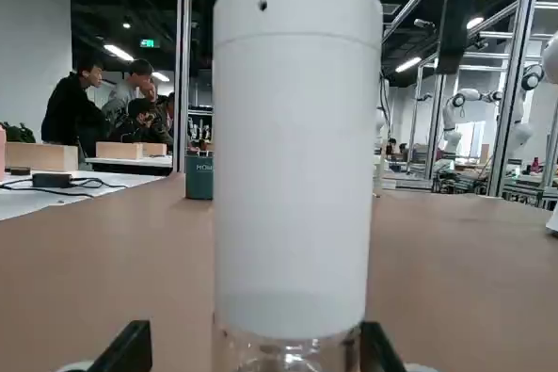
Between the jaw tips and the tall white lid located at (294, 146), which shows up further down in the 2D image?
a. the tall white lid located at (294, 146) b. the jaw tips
b

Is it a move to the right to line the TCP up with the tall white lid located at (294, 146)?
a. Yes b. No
a

